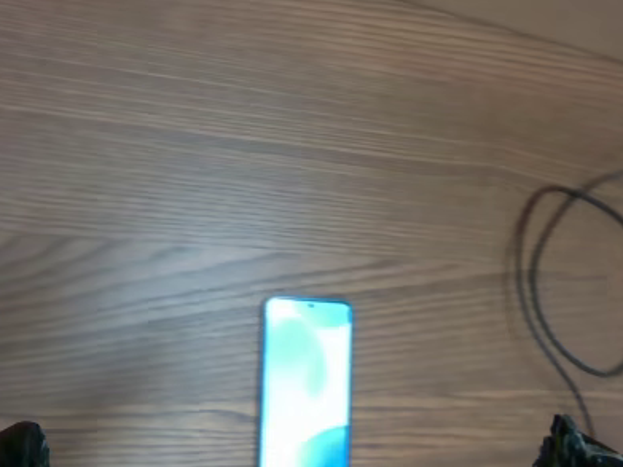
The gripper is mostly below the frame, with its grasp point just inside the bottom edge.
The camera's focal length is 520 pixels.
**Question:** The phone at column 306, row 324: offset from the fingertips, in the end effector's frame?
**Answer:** It's 0.3 cm to the right, 15.1 cm down and 28.7 cm forward.

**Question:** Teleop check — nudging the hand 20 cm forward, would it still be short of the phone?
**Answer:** yes

